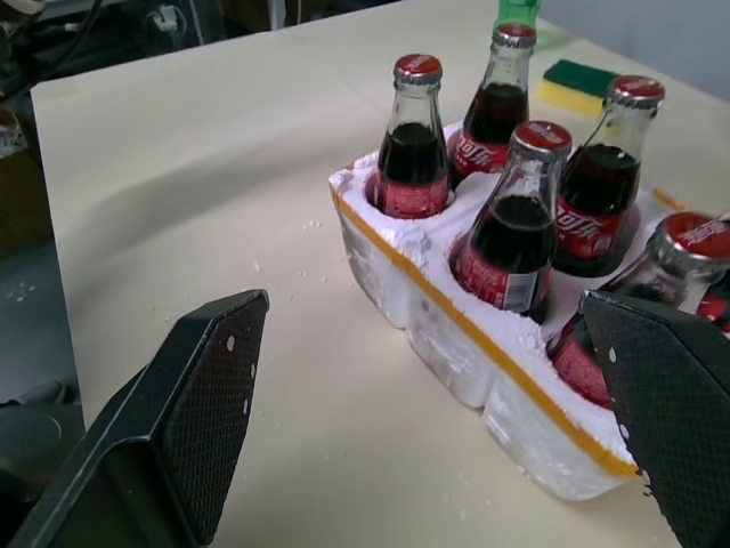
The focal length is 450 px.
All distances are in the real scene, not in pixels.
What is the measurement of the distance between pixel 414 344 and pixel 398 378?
2.7cm

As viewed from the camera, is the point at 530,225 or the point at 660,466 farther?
the point at 530,225

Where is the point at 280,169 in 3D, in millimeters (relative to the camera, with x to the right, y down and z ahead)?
(-87, -114, 498)

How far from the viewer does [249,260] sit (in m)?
0.41

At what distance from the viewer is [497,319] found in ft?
0.78

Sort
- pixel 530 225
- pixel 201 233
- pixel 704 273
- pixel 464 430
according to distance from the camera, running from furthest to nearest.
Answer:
pixel 201 233 > pixel 464 430 > pixel 530 225 > pixel 704 273

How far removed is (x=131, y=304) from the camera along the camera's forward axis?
38.3 centimetres

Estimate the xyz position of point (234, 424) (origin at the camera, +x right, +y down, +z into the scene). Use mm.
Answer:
(-22, 27, 79)

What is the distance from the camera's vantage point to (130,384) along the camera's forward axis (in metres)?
0.06

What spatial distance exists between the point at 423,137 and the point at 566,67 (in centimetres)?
44.3

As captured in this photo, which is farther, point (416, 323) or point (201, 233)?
point (201, 233)

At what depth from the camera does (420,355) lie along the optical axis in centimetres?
33.2

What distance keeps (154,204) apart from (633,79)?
1.391 feet

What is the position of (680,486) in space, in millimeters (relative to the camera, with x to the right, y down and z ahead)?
(50, 33, 69)

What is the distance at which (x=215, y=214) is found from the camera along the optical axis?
45.2 centimetres

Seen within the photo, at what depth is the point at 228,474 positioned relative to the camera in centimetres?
7.6

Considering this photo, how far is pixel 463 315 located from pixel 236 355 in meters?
0.18

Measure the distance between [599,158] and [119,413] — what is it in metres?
0.27

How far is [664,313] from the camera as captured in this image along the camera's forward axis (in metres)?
0.08

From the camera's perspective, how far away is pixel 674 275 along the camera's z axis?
17.7 centimetres

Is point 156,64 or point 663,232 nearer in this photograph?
point 663,232

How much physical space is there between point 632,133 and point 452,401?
0.20 m

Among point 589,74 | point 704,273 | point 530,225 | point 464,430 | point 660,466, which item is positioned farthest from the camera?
point 589,74
